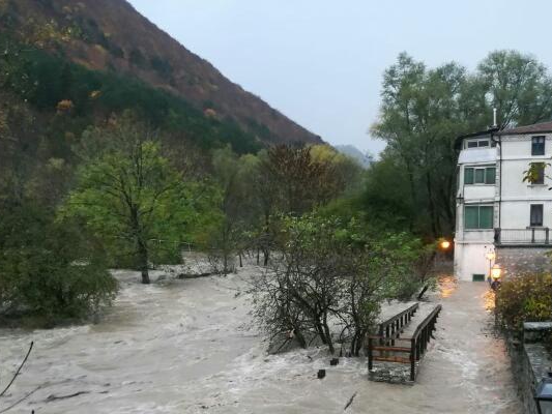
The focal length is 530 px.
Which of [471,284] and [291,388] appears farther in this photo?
[471,284]

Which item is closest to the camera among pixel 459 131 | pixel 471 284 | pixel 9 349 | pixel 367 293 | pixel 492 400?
pixel 492 400

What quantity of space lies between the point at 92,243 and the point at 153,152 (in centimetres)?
1028

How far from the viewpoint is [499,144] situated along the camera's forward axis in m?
29.9

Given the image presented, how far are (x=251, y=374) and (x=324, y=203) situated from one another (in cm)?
3220

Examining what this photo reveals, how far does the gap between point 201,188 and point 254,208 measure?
1360cm

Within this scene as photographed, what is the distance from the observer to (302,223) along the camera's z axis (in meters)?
14.2

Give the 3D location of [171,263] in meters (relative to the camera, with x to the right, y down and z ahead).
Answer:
(-6.70, 3.61, 33.45)

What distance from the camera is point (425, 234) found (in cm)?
4013

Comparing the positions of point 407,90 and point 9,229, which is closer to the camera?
point 9,229

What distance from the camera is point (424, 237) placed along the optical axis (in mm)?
39718

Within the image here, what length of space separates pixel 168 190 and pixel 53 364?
18.2 m

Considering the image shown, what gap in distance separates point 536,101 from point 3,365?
37851mm

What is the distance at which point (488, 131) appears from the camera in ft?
99.3

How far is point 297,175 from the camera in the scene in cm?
4143

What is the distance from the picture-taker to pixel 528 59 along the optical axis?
39.1 meters

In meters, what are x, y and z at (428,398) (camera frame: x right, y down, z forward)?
(2.69, 3.40, 9.45)

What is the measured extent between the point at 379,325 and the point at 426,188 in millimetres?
32664

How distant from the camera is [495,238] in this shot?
29.6 metres

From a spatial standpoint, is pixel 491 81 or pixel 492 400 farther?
pixel 491 81

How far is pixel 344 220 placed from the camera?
110 ft

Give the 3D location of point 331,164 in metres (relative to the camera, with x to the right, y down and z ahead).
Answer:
(5.89, -4.55, 56.07)

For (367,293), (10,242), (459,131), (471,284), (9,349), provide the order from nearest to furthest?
(367,293), (9,349), (10,242), (471,284), (459,131)
